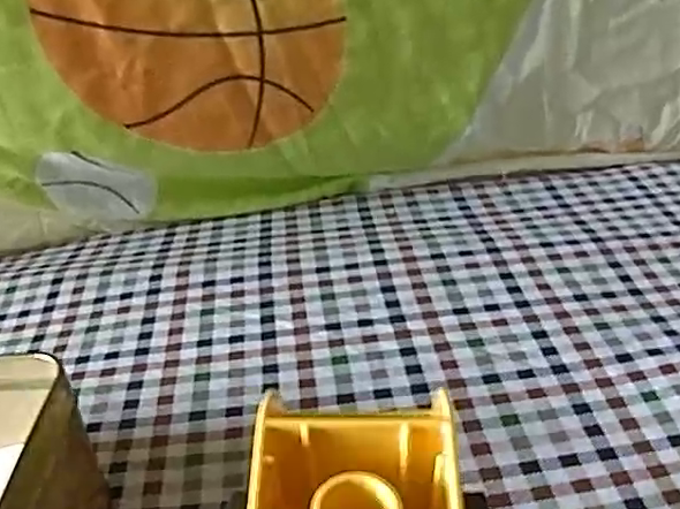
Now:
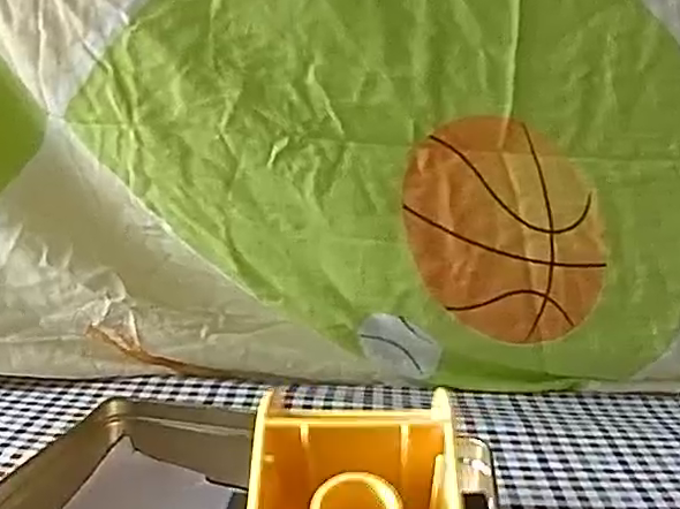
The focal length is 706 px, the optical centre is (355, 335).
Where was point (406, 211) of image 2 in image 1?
[35, 16]
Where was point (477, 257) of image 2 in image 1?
[147, 49]
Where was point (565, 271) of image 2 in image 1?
[283, 39]
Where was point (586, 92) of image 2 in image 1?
out of view
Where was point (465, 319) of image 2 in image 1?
[152, 135]
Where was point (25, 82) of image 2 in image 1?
out of view
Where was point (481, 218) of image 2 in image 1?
out of view
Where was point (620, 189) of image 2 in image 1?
out of view
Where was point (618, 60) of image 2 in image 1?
out of view
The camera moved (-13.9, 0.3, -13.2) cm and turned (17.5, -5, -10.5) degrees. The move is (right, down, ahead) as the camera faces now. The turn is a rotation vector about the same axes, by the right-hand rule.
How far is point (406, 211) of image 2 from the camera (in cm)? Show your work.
Same point in image 1: (35, 16)
Lens distortion: too large to triangulate
Depth ~ 47.2 cm
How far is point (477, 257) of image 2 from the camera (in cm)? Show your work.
Same point in image 1: (147, 49)
Lens distortion: too large to triangulate
Depth ~ 48.3 cm
